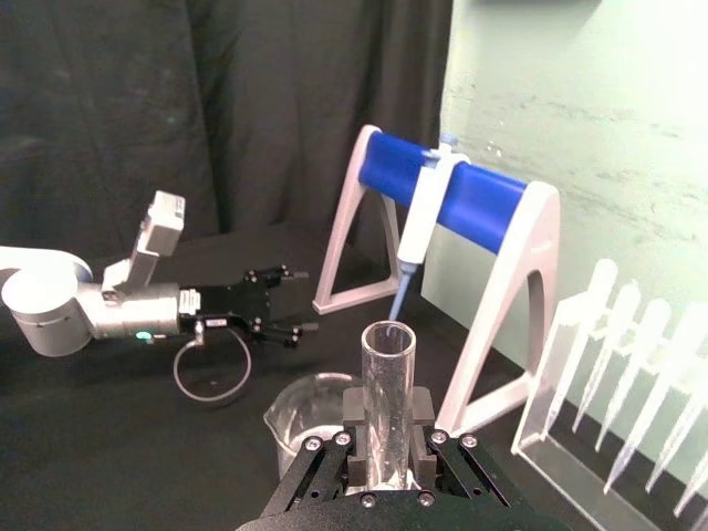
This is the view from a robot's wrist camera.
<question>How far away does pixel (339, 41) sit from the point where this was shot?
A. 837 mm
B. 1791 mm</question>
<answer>A. 837 mm</answer>
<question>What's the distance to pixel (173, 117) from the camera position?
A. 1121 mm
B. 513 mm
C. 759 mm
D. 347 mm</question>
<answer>C. 759 mm</answer>
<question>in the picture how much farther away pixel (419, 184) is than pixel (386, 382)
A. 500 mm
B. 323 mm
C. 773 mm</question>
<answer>B. 323 mm</answer>
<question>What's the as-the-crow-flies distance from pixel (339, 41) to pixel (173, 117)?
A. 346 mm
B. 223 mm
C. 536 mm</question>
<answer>A. 346 mm</answer>
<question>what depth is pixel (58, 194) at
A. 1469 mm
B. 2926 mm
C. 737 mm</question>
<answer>C. 737 mm</answer>
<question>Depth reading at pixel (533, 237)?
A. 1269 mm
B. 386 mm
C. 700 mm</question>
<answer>B. 386 mm</answer>
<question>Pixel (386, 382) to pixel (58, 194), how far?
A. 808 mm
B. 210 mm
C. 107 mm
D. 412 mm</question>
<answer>A. 808 mm</answer>
